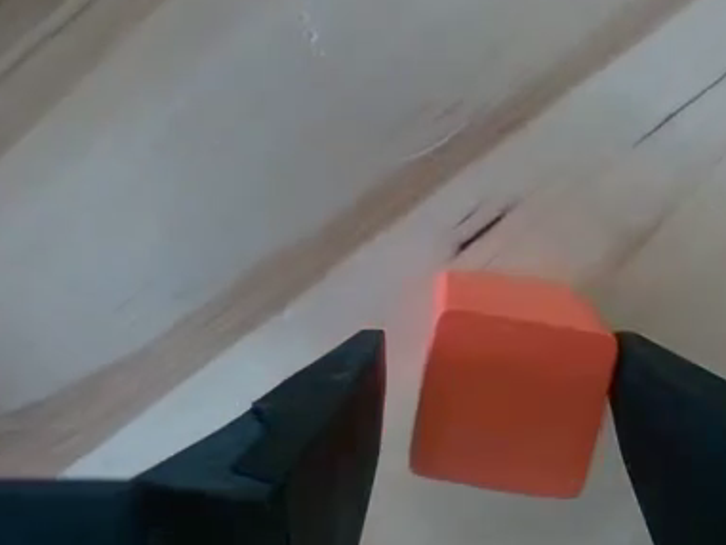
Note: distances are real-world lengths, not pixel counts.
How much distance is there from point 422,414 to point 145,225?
0.073 m

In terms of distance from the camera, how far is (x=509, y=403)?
3.85 inches

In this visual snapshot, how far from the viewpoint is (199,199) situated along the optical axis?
0.133m

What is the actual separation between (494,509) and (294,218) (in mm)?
77

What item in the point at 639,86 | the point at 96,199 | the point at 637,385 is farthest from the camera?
the point at 96,199

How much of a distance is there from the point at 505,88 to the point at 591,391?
61 millimetres

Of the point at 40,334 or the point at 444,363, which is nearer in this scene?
the point at 444,363

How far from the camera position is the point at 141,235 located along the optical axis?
0.137m

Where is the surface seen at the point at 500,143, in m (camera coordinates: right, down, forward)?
(0.028, -0.026, 0.121)

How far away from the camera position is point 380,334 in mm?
104

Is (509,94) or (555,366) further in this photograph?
(509,94)

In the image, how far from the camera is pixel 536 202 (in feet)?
0.399

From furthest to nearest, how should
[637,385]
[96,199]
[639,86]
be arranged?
1. [96,199]
2. [639,86]
3. [637,385]

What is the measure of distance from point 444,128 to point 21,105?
0.284ft

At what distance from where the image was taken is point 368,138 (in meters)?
0.125

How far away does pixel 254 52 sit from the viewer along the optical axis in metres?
0.126

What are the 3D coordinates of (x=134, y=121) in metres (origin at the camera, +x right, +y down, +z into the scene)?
(-0.046, -0.031, 0.132)

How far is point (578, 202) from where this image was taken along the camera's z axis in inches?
4.74

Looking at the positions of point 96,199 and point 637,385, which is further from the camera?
point 96,199

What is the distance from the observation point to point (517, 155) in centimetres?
12.1

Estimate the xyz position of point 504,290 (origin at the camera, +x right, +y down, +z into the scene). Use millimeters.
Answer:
(26, 3, 113)

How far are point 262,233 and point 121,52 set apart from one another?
0.149 ft

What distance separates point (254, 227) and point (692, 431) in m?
0.092
